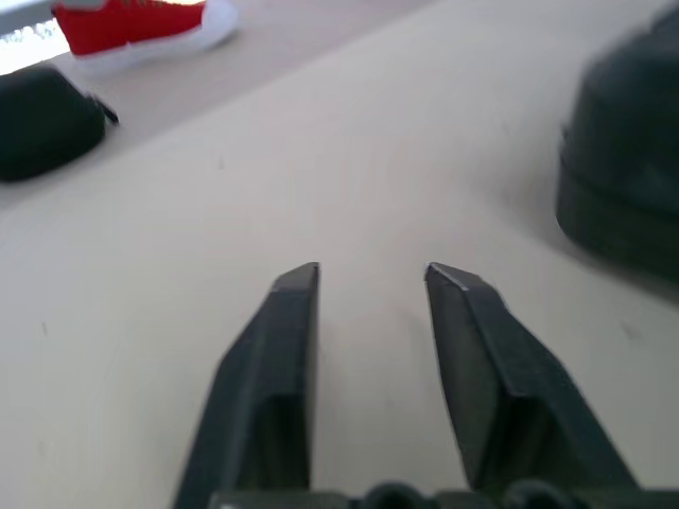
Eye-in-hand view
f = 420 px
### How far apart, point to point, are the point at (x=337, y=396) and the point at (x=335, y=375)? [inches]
0.2in

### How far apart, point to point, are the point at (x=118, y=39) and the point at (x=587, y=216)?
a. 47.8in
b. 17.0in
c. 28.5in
b. 17.0in

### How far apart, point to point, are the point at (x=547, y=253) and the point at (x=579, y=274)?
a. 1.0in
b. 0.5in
b. 0.5in

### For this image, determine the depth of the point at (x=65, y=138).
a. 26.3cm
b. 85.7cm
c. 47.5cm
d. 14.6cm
a. 26.3cm

